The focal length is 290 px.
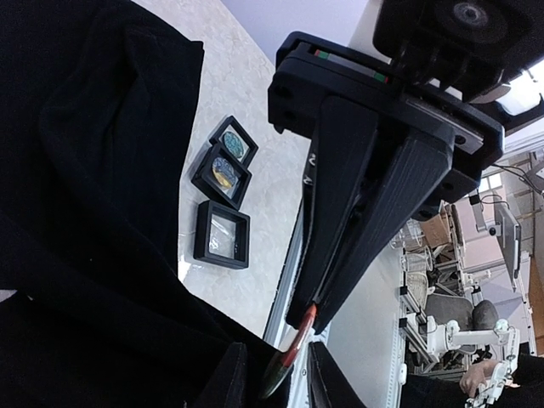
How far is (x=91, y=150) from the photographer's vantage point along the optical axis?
0.250 metres

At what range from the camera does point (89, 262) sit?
22.3 cm

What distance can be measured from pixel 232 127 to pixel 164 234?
0.217m

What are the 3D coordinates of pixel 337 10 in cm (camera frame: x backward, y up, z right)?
(-54.8, 41.7, 14.7)

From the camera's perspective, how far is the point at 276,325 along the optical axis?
392mm

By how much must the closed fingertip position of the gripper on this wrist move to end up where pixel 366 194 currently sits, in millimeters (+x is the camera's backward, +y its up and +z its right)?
(-6, 55, 32)

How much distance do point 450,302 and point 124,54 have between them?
79.20 inches

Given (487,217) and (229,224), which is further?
(487,217)

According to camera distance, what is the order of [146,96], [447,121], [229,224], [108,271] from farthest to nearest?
[229,224], [146,96], [108,271], [447,121]

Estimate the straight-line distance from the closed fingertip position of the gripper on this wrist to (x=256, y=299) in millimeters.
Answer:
298

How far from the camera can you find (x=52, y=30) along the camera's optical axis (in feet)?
0.763

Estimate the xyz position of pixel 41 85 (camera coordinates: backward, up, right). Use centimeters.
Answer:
(-21.9, 11.6, -22.8)

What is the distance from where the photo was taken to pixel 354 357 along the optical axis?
1.733 feet

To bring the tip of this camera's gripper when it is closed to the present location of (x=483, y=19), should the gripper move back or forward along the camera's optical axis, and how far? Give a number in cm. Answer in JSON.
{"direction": "back", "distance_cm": 5.2}

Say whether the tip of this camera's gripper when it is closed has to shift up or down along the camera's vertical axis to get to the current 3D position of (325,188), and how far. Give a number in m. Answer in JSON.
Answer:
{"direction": "up", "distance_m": 0.057}

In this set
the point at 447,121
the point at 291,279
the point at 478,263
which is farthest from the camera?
the point at 478,263

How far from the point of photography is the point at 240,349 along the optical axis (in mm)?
89

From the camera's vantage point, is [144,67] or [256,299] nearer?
[144,67]

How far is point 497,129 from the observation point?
0.094m

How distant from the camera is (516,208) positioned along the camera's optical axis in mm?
3822

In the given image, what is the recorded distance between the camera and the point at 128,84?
29.7cm

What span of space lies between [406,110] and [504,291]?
4.133 m

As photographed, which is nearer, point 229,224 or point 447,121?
point 447,121

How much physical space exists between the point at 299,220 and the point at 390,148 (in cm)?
42.0

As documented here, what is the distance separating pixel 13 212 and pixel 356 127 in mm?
262

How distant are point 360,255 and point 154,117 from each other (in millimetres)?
298

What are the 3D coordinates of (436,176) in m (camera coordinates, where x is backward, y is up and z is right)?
(-0.091, 0.009, 0.056)
